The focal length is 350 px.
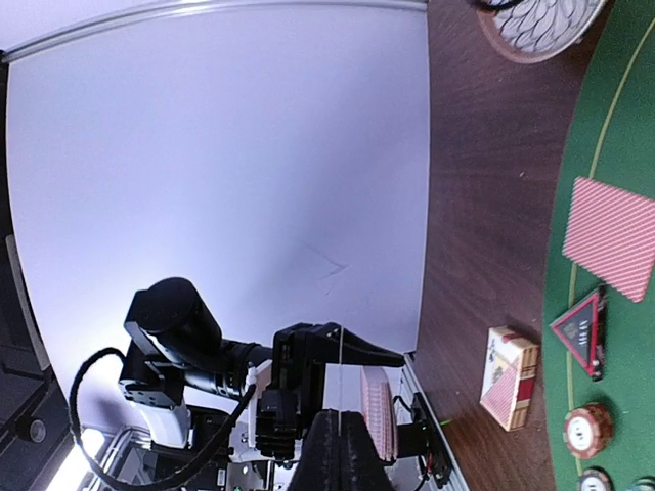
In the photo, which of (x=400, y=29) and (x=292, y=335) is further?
(x=400, y=29)

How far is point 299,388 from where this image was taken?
9.95 inches

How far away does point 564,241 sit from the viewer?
0.237 metres

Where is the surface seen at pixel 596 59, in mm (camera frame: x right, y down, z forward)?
(189, -131, 174)

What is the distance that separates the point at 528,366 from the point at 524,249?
0.368ft

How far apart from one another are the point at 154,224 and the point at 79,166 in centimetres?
22.1

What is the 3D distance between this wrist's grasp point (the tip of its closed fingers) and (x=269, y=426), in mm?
113

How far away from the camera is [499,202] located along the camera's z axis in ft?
1.131

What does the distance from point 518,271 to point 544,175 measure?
10.1cm

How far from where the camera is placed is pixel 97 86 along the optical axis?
540 millimetres

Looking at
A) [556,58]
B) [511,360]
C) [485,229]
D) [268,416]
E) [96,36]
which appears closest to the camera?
[268,416]

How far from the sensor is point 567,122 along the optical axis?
22.2cm

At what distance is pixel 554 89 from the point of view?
0.231m

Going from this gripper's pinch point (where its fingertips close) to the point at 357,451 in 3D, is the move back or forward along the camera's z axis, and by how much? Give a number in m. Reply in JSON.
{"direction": "back", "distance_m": 0.022}

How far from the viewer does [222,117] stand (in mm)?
577

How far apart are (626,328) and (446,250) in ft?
1.132

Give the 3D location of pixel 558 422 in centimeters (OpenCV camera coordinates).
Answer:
(19.2, 15.3, 22.4)

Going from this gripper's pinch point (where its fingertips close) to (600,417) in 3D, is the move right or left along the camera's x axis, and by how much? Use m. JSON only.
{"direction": "right", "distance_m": 0.182}

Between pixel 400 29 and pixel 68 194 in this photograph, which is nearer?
pixel 400 29

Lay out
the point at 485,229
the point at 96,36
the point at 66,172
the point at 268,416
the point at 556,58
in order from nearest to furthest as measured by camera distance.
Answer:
the point at 268,416, the point at 556,58, the point at 485,229, the point at 96,36, the point at 66,172

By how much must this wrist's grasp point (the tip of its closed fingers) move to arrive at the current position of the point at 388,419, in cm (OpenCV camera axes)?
(3.6, 6.6, 12.1)

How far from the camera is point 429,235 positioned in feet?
1.897

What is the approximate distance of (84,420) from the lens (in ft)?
2.488

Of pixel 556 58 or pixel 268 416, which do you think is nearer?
pixel 268 416

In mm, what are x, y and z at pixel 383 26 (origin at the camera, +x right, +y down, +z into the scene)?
(91, -389, 534)

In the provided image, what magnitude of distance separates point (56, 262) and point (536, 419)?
3.080 feet

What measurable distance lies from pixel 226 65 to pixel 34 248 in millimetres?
639
